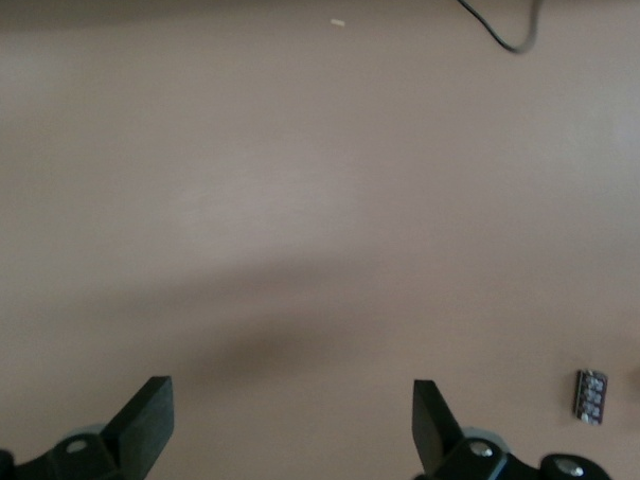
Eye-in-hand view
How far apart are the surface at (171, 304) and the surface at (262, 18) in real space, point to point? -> 33.0 centimeters
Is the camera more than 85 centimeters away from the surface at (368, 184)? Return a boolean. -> false
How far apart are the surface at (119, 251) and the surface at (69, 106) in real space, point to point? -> 15.7 centimeters
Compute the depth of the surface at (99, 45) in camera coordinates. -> 42.4 centimeters
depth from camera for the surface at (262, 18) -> 45.2 centimeters
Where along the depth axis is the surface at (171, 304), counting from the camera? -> 44.2 centimeters
